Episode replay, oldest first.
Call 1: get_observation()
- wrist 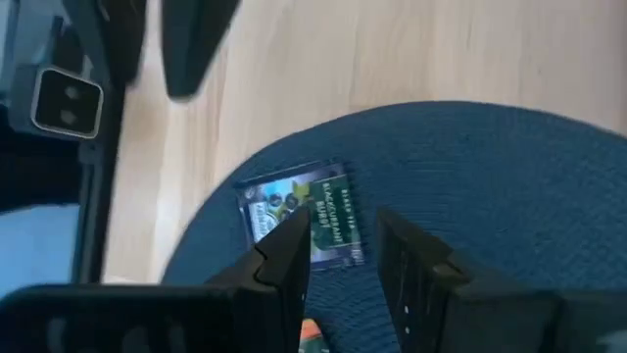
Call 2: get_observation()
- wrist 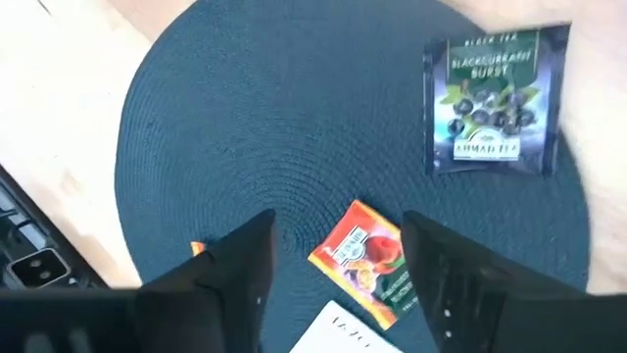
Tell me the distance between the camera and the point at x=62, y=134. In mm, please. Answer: 338
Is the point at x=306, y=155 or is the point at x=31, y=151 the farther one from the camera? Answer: point at x=31, y=151
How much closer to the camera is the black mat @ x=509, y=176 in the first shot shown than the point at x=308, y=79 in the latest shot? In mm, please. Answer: 39
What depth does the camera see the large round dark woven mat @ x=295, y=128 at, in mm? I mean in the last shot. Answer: 224
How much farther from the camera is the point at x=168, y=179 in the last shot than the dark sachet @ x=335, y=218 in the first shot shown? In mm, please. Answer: 90
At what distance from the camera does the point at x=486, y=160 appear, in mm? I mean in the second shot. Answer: 178
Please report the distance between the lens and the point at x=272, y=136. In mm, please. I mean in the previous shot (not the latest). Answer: 218
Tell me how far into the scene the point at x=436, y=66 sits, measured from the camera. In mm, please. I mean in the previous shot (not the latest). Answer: 191
